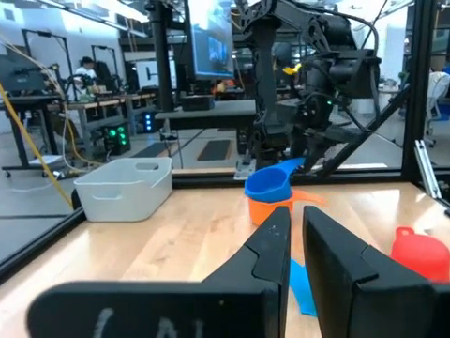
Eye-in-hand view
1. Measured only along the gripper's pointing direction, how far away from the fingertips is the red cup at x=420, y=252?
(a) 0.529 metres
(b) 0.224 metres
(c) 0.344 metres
b
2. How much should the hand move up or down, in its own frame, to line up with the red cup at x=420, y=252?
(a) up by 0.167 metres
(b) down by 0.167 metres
b
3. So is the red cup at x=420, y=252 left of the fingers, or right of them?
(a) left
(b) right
b
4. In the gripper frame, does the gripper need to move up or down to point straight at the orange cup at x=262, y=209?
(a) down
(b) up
a
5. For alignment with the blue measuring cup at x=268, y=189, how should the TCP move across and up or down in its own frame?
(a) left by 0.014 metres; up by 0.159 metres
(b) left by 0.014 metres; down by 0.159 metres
b
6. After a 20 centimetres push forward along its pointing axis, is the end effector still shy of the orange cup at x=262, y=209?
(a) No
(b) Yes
b
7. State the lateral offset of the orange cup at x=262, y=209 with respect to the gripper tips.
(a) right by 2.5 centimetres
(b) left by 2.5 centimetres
b
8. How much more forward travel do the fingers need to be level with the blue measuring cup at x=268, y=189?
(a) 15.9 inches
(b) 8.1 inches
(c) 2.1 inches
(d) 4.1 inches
a
